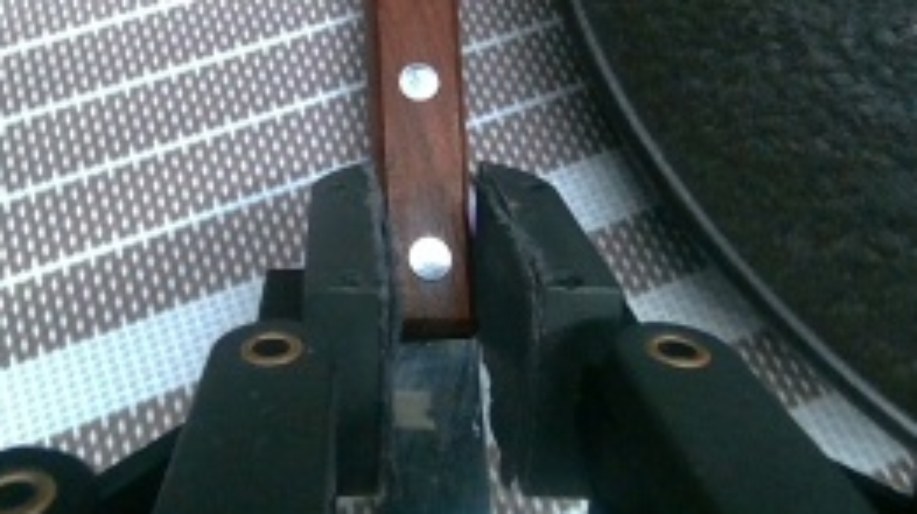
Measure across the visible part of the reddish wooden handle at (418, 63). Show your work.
Physical size ~ 1.1 cm
Opposite edges: (372, 66), (459, 61)
Apparent size = sqrt((459 - 372)**2 + (66 - 61)**2) = 87 px
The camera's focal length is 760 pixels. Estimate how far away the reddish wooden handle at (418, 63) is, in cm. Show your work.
Distance = focal length * physical size / apparent size = 760 * 1.1 / 87 = 9.6 cm
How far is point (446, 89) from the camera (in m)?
0.096
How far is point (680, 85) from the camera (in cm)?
10.3
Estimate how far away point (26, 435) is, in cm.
10.3
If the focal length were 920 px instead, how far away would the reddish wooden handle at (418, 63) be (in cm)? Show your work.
Distance = focal length * physical size / apparent size = 920 * 1.1 / 87 = 11.6 cm
